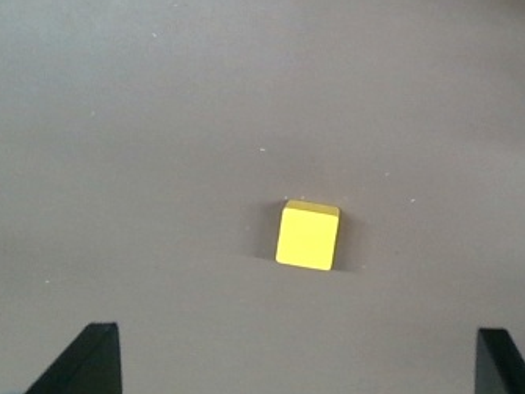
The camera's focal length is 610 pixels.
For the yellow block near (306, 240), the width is 4.8 centimeters.
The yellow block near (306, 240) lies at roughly 53.5 centimeters from the camera.
